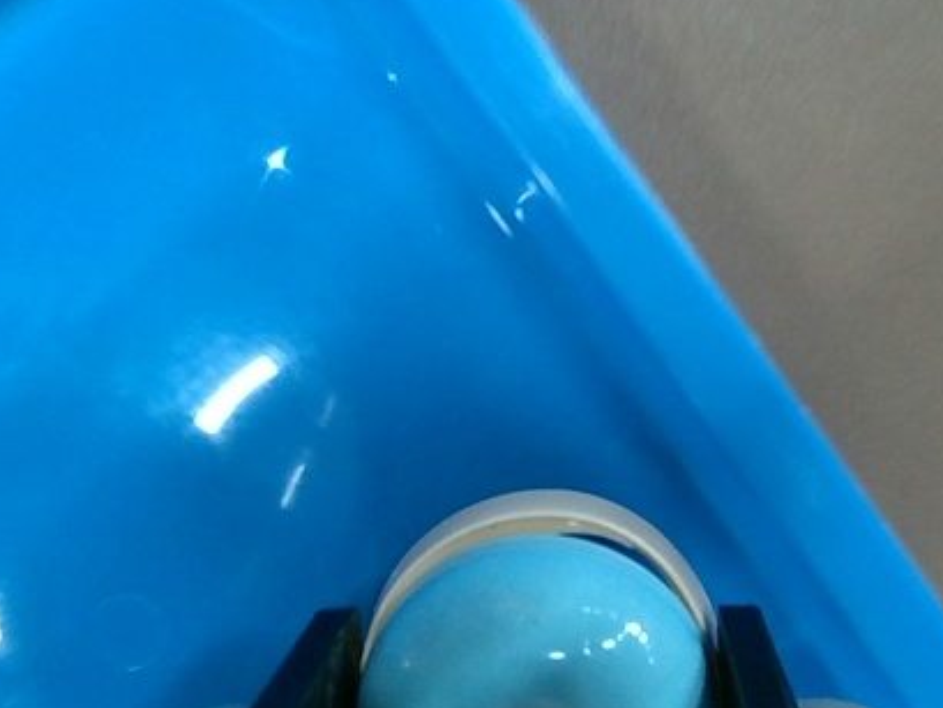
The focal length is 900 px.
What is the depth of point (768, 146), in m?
0.174
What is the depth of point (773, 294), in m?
0.177
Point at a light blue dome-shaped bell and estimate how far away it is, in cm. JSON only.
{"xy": [538, 697], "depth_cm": 12.4}
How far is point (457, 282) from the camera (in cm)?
17.3
